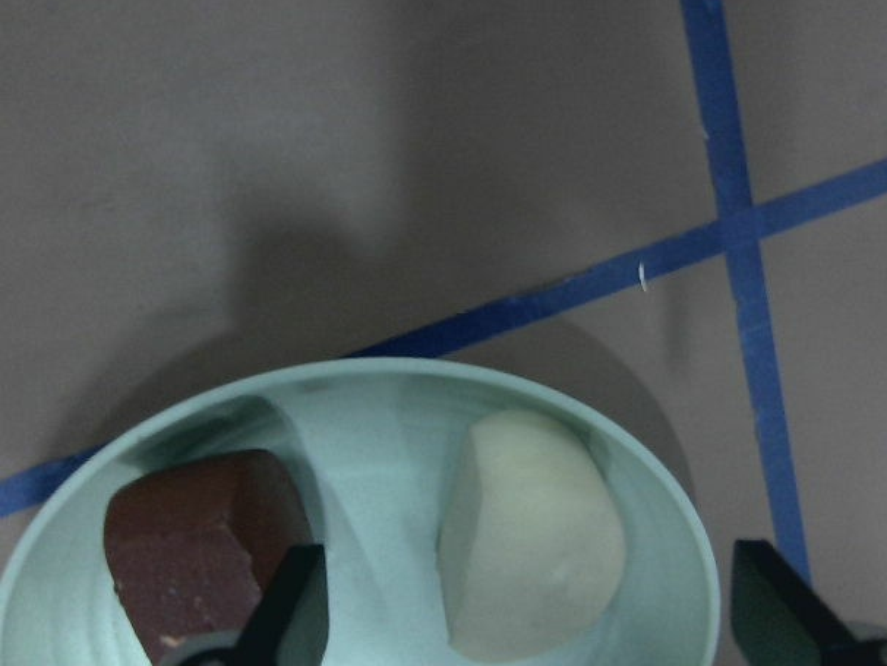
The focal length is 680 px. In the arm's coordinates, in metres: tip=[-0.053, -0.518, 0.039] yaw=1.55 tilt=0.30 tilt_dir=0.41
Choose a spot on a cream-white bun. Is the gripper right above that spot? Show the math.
Cream-white bun: pixel (529, 527)
Where the gripper would land: (524, 560)
Error right in the picture ≈ 0.001 m
Error up in the picture ≈ 0.010 m
Picture right, in the arm's axes = (cos(yaw), sin(yaw)) = (cos(1.55), sin(1.55)) = (0.021, 1.000)
Picture up, in the arm's axes = (-sin(yaw), cos(yaw)) = (-1.000, 0.021)
Move = error right × picture right + error up × picture up = 0.001 × (0.021, 1.000) + 0.010 × (-1.000, 0.021) = (-0.010, 0.001) m
Goal = tip + move = (-0.053, -0.518) + (-0.010, 0.001) = (-0.063, -0.517) m
Distance to move = √((-0.010)² + 0.001²) = 0.010 m
Lined up (within 0.02 m)? 0.010 < 0.02, so yes
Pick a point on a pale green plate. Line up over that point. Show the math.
Pale green plate: pixel (379, 419)
Where the gripper would land: (524, 560)
Error right in the picture ≈ -0.032 m
Error up in the picture ≈ 0.021 m
Picture right, in the arm's axes = (cos(yaw), sin(yaw)) = (cos(1.55), sin(1.55)) = (0.021, 1.000)
Picture up, in the arm's axes = (-sin(yaw), cos(yaw)) = (-1.000, 0.021)
Move = error right × picture right + error up × picture up = -0.032 × (0.021, 1.000) + 0.021 × (-1.000, 0.021) = (-0.022, -0.032) m
Goal = tip + move = (-0.053, -0.518) + (-0.022, -0.032) = (-0.075, -0.550) m
Distance to move = √((-0.022)² + (-0.032)²) = 0.039 m
Lined up before moving (within 0.02 m)? 0.039 ≥ 0.02, so no
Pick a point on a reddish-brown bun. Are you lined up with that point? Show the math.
Reddish-brown bun: pixel (204, 549)
Where the gripper would land: (524, 560)
Error right in the picture ≈ -0.070 m
Error up in the picture ≈ 0.014 m
Picture right, in the arm's axes = (cos(yaw), sin(yaw)) = (cos(1.55), sin(1.55)) = (0.021, 1.000)
Picture up, in the arm's axes = (-sin(yaw), cos(yaw)) = (-1.000, 0.021)
Move = error right × picture right + error up × picture up = -0.070 × (0.021, 1.000) + 0.014 × (-1.000, 0.021) = (-0.015, -0.070) m
Goal = tip + move = (-0.053, -0.518) + (-0.015, -0.070) = (-0.068, -0.588) m
Distance to move = √((-0.015)² + (-0.070)²) = 0.072 m
Lined up (within 0.02 m)? 0.072 ≥ 0.02, so no
